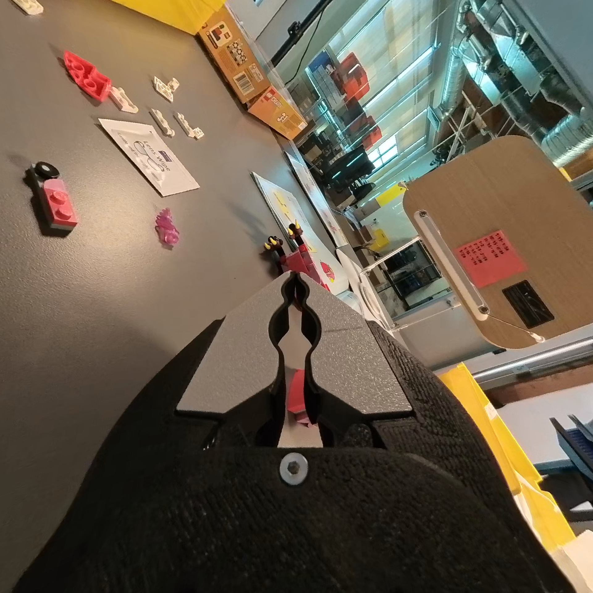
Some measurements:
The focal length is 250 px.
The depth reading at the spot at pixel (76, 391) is 90 mm.
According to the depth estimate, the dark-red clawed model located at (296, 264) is 248 mm from the camera.
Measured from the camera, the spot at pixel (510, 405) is 2569 mm away.
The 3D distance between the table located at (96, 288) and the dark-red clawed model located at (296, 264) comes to 166 mm.
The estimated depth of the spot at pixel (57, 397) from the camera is 86 mm.
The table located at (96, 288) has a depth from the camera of 112 mm.
